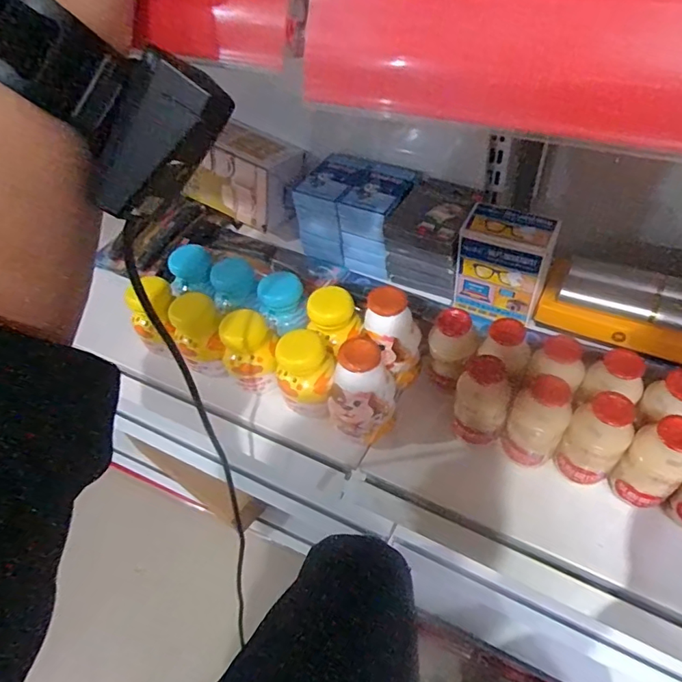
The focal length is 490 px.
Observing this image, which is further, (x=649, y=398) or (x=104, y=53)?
(x=649, y=398)

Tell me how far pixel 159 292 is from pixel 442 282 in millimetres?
292

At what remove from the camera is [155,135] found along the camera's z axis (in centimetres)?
21.7

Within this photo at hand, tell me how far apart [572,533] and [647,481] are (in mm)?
74

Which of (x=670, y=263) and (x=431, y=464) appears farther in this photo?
(x=670, y=263)

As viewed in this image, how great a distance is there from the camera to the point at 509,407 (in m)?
0.40

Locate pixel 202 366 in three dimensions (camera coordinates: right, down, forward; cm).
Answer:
(-13.7, 2.6, 49.9)

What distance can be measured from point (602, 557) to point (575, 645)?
0.64 m

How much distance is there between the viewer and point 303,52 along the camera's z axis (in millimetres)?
204

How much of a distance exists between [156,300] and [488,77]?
375mm

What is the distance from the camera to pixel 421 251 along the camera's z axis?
0.53 meters

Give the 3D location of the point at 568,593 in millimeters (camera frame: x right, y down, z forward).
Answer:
(282, 312, 565)

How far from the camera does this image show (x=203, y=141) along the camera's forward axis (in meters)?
0.23

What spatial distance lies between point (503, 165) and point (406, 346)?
0.26 m

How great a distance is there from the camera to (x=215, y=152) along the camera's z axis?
2.039 feet

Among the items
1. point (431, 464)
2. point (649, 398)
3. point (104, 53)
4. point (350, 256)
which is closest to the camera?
point (104, 53)

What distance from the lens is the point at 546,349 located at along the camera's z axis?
40.6cm

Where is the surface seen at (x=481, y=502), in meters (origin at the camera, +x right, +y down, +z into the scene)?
(0.124, 0.142, 0.414)

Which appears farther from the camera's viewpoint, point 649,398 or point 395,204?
point 395,204

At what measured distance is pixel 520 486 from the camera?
0.41 metres

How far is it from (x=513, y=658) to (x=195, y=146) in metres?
1.02

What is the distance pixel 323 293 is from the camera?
470 mm

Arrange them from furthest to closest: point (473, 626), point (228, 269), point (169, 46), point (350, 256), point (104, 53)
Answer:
1. point (473, 626)
2. point (350, 256)
3. point (228, 269)
4. point (169, 46)
5. point (104, 53)
